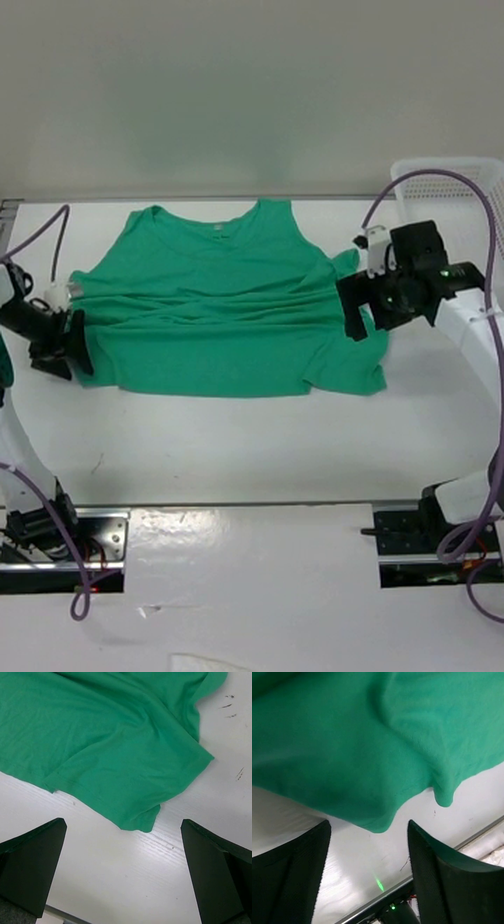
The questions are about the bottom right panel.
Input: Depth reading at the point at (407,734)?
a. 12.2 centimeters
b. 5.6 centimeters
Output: a
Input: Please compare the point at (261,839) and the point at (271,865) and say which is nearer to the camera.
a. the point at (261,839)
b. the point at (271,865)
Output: b
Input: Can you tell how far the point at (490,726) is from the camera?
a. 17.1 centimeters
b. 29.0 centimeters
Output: a
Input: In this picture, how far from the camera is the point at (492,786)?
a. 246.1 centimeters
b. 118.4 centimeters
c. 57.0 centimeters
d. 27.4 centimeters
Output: d
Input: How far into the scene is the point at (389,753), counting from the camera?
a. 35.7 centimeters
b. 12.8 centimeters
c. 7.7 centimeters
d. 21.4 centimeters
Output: b
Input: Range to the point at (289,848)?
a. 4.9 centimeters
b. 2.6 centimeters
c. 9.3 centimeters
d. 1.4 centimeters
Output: c
